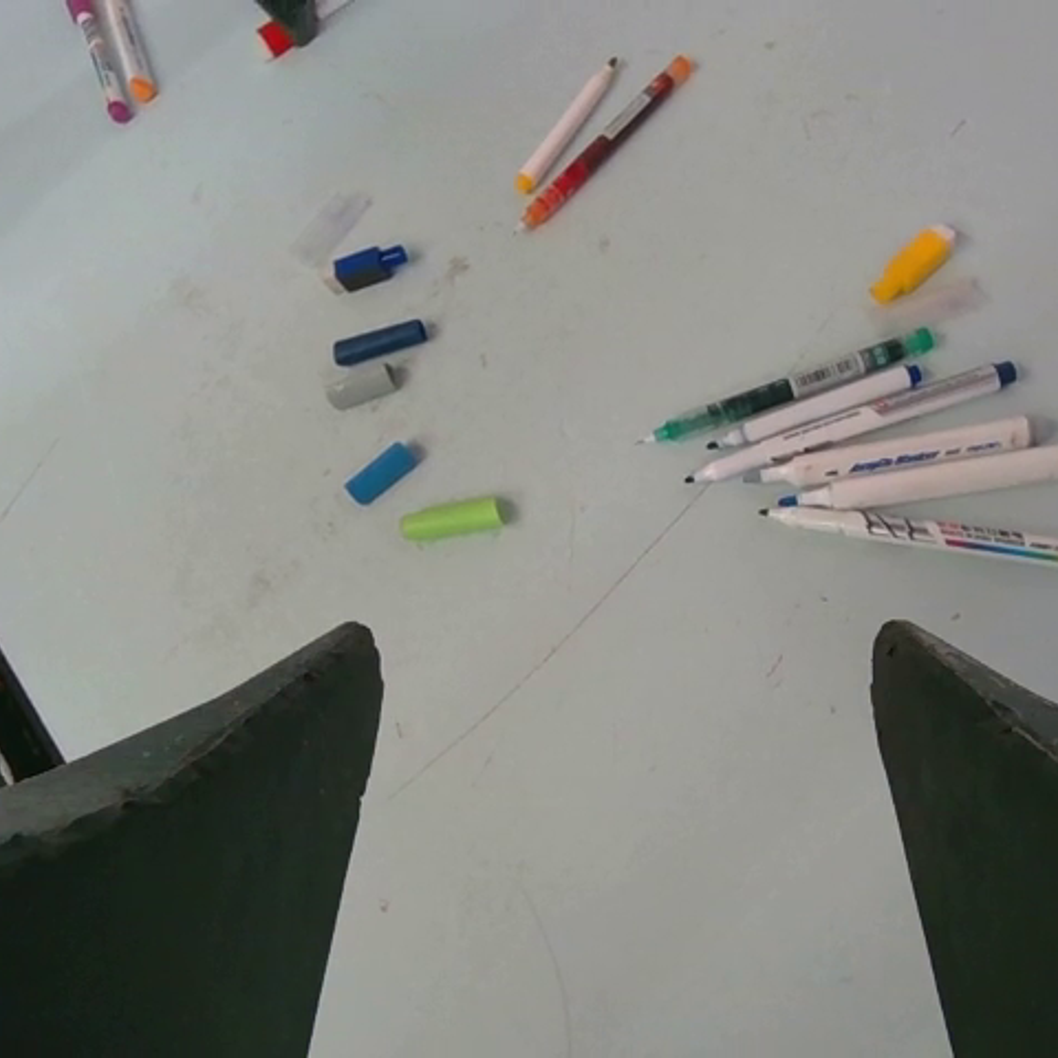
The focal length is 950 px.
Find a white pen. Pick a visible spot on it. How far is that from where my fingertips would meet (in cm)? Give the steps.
Where the fingertips would meet: at (622, 644), depth ≈ 14.9 cm
White pen: at (1006, 435), depth ≈ 34.9 cm
Ahead = object depth - fingertip depth = 34.9 - 14.9 = 20.0 cm
Right of the fingertips ≈ 14.0 cm
Down from the fingertips ≈ -5.3 cm
Straight-line distance = sqrt(ahead^2 + right^2 + down^2) = sqrt(20.0^2 + 14.0^2 + (-5.3)^2) = 25.0 cm
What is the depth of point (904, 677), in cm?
13.1
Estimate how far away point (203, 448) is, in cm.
43.7
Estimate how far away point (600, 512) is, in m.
0.382
